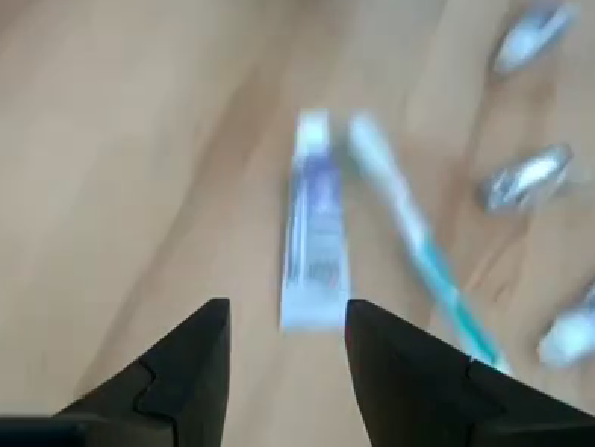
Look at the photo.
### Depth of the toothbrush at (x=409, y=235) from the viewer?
257mm.

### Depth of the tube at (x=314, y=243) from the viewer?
235mm.

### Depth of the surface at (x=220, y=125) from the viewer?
251mm.

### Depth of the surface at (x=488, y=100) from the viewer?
329mm.

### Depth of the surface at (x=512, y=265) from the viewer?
290mm.

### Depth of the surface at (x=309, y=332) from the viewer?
231mm.

